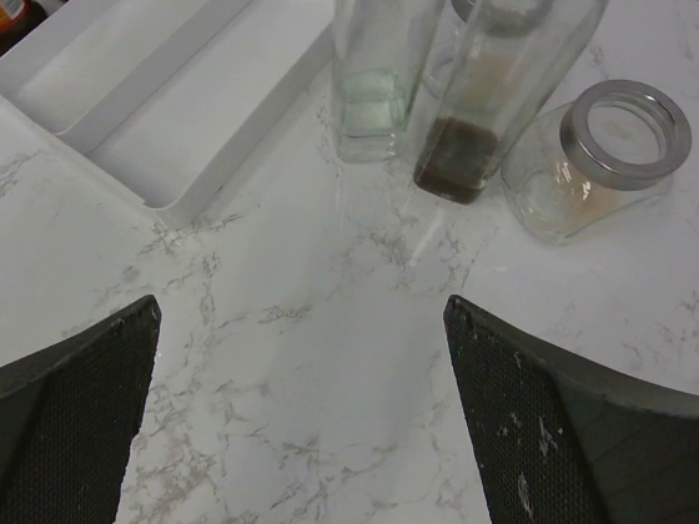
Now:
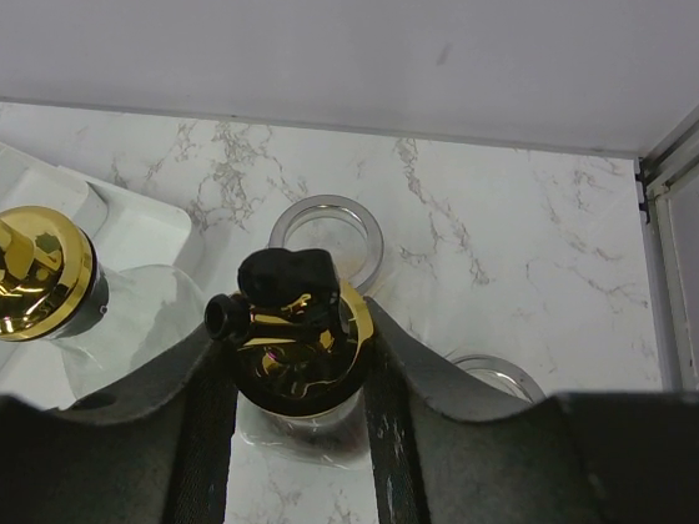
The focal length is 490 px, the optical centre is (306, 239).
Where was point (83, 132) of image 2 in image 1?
out of view
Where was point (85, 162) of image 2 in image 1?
out of view
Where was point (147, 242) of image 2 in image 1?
[307, 6]
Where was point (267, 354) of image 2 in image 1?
moved
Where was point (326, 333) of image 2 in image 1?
moved
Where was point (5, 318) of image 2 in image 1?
out of view
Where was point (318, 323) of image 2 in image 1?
moved
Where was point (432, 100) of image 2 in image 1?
out of view
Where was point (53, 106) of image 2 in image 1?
out of view
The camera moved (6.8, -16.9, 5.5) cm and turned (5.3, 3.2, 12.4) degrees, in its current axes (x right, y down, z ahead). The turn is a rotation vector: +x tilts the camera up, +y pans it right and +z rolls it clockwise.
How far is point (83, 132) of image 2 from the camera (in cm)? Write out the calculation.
In image 1: out of view, so can't triangulate
Depth by eye ≈ 47.0 cm
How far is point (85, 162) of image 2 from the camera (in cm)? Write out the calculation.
In image 1: out of view, so can't triangulate
Depth by eye ≈ 45.5 cm
